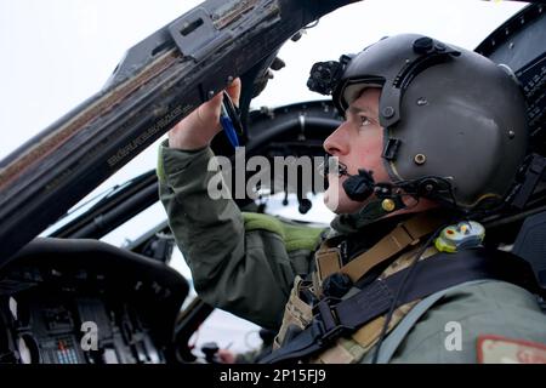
Nearer to camera: the spot at column 126, row 123, or the black cable @ column 401, row 289? Tell me briefly.
The spot at column 126, row 123, by the look of it.
Does the spot at column 508, row 317 lie farther from the camera than the spot at column 402, row 149? True or false?
False.
How far off is the tan harness strap @ column 392, row 244 from whoever took this picture? Tell me briefly.
The depth is 5.0 ft.
How much distance lies between the spot at column 126, row 123 and the blue pen @ column 229, row 120, point to point? Tell me briefly.
I'd say 1.0 ft.
Estimate how far from the lens the spot at column 199, row 131 is. Tell me briefly.
I'd estimate 5.4 ft.
I'd like the distance from the camera to the blue pen @ column 229, row 120. Tell me briefly.
Maybe 4.9 ft.
